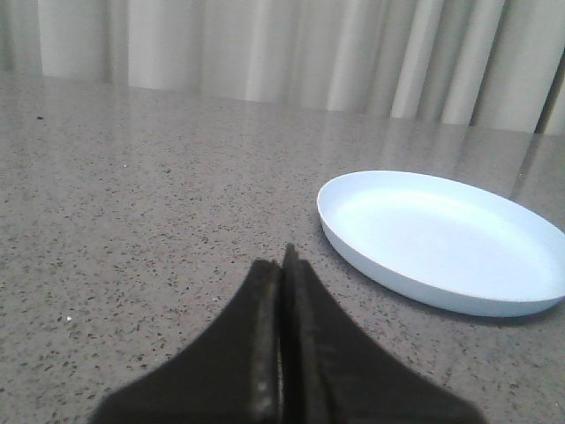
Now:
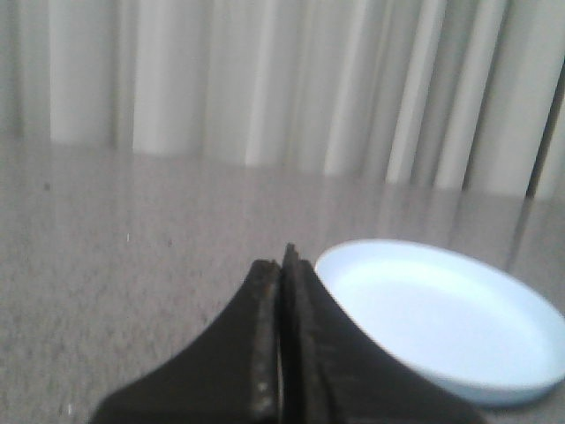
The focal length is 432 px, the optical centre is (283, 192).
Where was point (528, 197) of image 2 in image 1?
[537, 132]
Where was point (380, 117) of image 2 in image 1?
[387, 47]
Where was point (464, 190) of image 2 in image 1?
[472, 125]
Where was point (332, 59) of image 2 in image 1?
out of view
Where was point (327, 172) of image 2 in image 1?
[329, 109]
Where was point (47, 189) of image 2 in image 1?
[40, 120]
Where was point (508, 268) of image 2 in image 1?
[514, 198]
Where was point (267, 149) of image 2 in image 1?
[268, 83]
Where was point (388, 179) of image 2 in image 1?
[393, 115]
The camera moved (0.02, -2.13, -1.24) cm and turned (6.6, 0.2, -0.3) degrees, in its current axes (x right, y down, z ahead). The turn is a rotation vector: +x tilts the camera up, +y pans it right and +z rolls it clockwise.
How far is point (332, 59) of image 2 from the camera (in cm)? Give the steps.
In image 1: out of view, so can't triangulate
Estimated depth ≈ 69.2 cm
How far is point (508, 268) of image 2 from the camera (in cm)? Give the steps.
In image 1: (514, 198)
Lens distortion: small
Without the rotation = (514, 198) rotated by (-6.6, -0.2, 0.3) degrees = (514, 249)
Parallax in y = 249 - 268 = -19 px
Pixels from centre = 249 - 192 = 57 px
Depth = (focal length · move down - pixels from centre · move ahead) / parallax = (432 · (-2.13) - 57 · (-1.24)) / (-19) = (-920.16 - (-70.68)) / (-19) = -849.48 / (-19) = 44.7 cm
